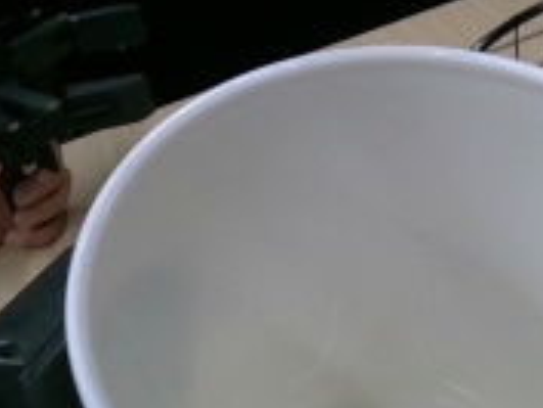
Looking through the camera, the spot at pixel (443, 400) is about 12.3 centimetres away.
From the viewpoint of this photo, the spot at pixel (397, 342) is 11.7 centimetres away.
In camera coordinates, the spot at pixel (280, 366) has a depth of 10.9 centimetres.
